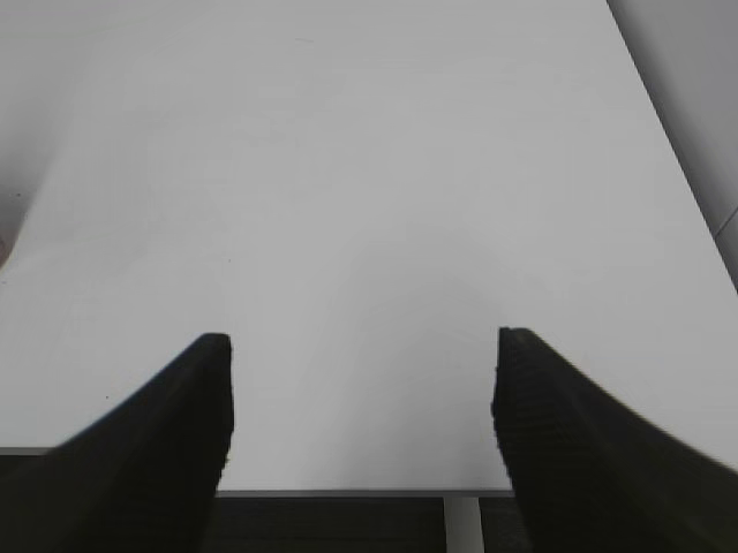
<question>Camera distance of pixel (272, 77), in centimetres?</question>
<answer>approx. 55.3 cm</answer>
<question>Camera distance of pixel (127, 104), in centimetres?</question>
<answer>approx. 53.0 cm</answer>
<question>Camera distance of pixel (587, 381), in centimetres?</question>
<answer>approx. 9.5 cm</answer>
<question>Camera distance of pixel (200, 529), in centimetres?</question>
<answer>approx. 10.0 cm</answer>
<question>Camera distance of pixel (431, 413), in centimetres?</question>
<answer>approx. 35.7 cm</answer>
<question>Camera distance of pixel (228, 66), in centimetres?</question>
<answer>approx. 56.3 cm</answer>
